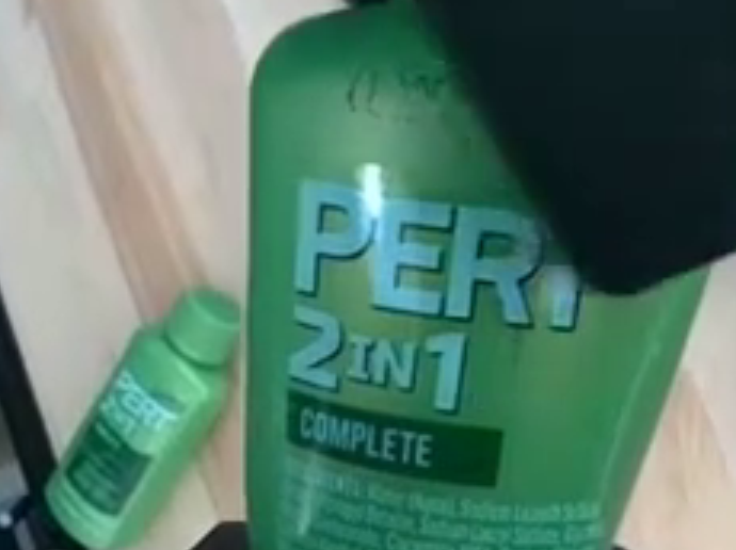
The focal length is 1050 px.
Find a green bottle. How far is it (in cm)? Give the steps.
Position in the image: (158, 410)
Edge pixels: (79, 538), (226, 294)
Span in pixels = √((226 - 79)² + (538 - 294)²) = 285 px
Real span ≈ 9.9 cm
Distance from the camera = focal length · real span / span in pixels = 1050 · 9.9 / 285 = 36.5 cm
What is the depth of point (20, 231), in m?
0.398
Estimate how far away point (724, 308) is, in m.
0.261
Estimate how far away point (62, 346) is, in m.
0.391
